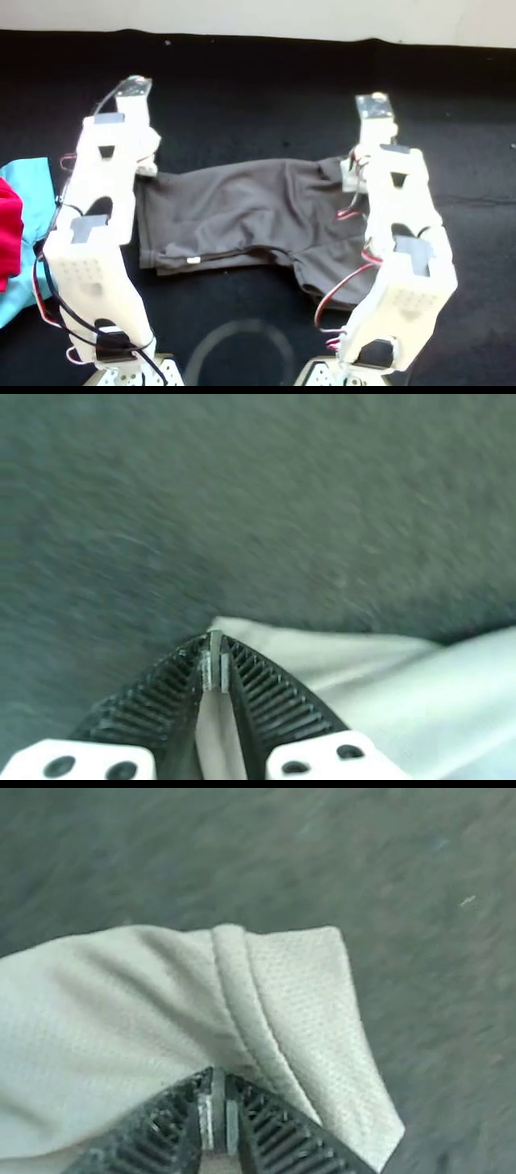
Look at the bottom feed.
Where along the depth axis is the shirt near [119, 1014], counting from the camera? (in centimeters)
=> about 12.7 centimetres
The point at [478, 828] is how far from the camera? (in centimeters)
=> about 12.2 centimetres
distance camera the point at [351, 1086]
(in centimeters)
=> about 12.5 centimetres
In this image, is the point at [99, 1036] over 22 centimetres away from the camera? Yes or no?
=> no
